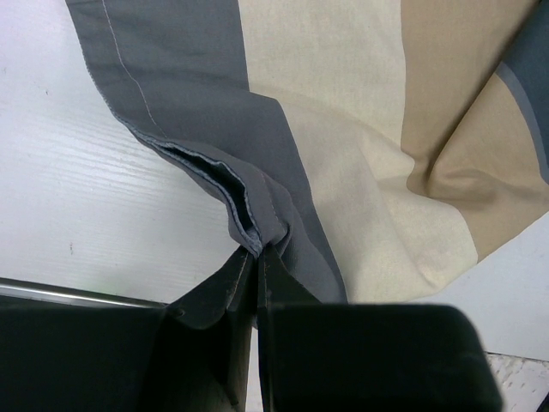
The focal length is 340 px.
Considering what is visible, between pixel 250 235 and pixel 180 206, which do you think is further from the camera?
pixel 180 206

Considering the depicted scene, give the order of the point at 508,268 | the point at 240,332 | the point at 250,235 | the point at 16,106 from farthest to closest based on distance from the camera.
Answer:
the point at 508,268
the point at 16,106
the point at 250,235
the point at 240,332

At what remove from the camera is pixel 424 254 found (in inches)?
10.72

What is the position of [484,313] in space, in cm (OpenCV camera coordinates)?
(21.3, 10.2, 33.1)

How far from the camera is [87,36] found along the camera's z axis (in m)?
0.197

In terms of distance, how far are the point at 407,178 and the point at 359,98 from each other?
3.08 inches

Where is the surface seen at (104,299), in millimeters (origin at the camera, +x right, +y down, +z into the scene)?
(-129, 68, 258)

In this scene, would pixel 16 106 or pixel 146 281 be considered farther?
pixel 146 281

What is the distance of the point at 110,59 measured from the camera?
204mm

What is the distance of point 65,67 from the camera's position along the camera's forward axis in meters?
0.201

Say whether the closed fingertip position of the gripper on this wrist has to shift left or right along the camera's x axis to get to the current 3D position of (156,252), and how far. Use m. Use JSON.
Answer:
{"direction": "left", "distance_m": 0.080}

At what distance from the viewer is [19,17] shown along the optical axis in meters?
0.190

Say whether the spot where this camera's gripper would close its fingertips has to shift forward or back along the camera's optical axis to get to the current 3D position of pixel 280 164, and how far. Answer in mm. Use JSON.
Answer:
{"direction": "forward", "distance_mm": 79}

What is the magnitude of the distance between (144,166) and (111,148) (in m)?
0.024

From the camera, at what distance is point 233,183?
0.485 feet

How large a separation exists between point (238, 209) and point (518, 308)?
1.121 feet

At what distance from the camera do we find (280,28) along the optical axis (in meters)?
0.209

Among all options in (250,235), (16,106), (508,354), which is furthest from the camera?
(508,354)

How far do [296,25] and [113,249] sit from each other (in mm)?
199

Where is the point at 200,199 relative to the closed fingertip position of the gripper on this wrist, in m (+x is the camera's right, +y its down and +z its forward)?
(-0.045, -0.026, 0.093)

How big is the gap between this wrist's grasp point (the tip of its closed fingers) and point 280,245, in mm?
11

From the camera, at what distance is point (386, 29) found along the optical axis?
0.218 metres

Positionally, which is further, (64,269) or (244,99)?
(64,269)

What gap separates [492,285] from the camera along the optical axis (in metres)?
0.320

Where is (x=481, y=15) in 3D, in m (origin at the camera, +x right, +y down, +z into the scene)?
(0.145, -0.135, 0.227)

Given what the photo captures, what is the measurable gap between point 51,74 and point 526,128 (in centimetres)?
34.2

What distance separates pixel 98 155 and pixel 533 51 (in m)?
0.313
